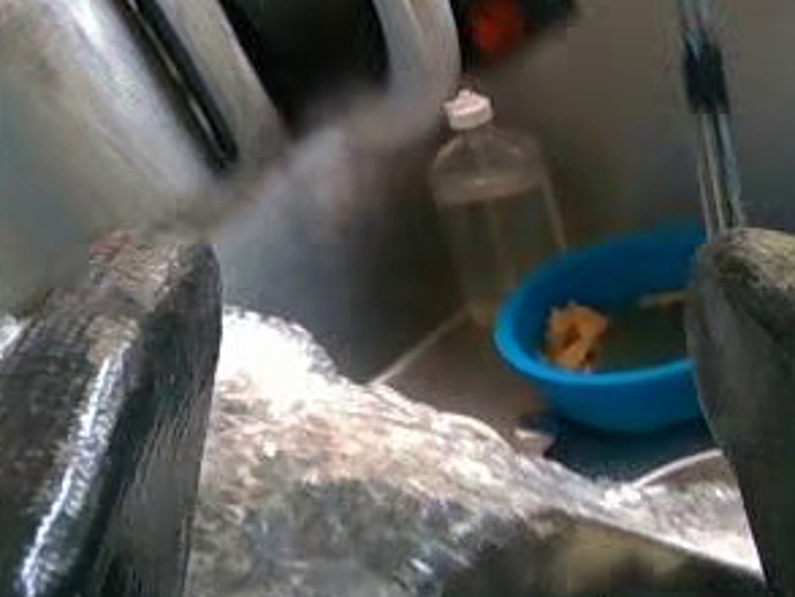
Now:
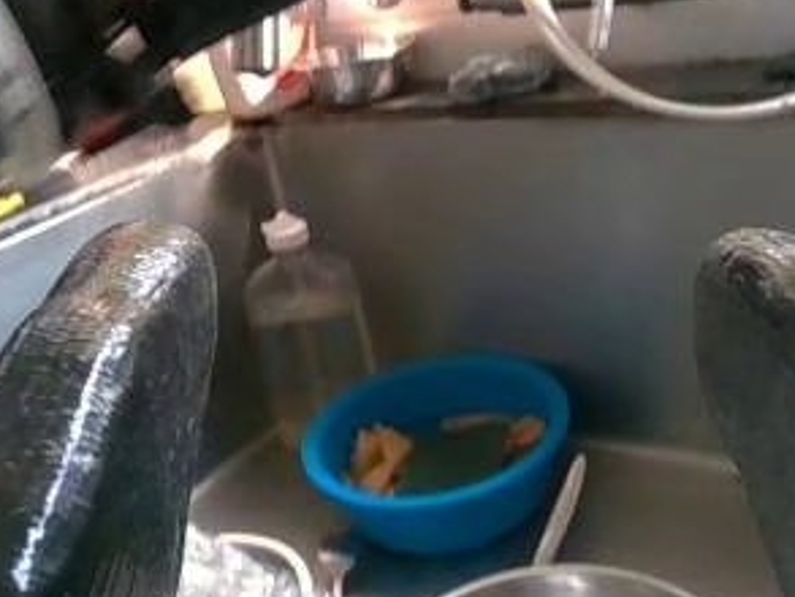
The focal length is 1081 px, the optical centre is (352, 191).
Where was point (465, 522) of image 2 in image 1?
[669, 398]
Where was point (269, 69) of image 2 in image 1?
out of view
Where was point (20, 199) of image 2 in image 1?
hidden
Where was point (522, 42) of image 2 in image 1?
out of view
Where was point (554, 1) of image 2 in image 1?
out of view
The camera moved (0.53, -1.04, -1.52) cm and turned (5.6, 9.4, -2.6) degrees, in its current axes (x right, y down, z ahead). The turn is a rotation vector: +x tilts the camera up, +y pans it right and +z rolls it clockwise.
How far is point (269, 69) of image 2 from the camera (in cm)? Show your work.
Match in image 1: out of view, so can't triangulate
Depth by eye ≈ 52.9 cm
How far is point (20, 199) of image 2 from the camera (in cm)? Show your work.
Match in image 1: hidden, so can't triangulate
Depth by eye ≈ 67.1 cm
